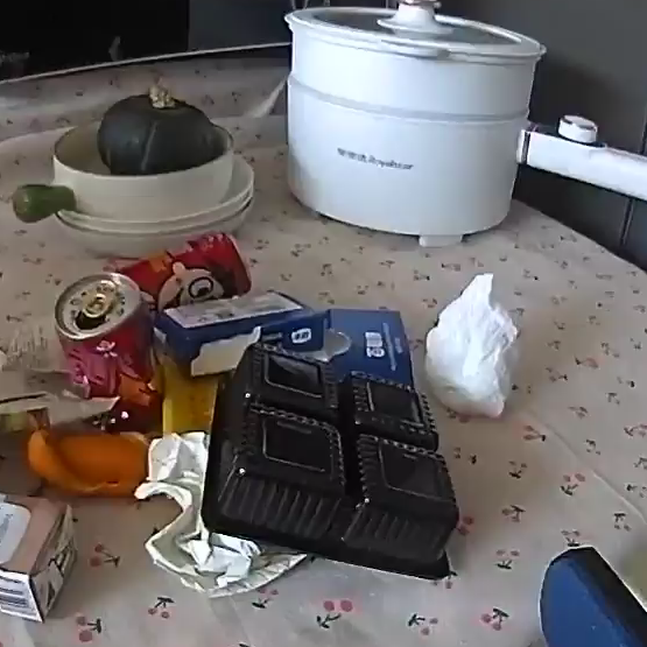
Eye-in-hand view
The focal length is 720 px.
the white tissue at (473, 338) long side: 8 cm
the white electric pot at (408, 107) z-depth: 53 cm
